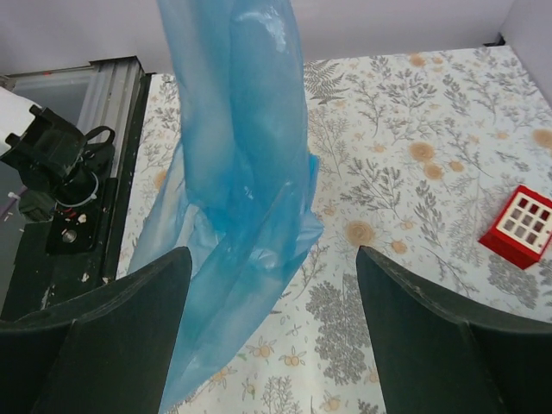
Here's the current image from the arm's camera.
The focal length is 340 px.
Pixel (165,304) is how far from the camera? 116 millimetres
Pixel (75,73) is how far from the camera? 674 millimetres
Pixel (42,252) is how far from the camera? 478 millimetres
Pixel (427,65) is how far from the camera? 638 millimetres
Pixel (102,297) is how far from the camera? 88 millimetres
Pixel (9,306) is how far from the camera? 440 millimetres
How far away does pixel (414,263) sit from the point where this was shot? 445 millimetres
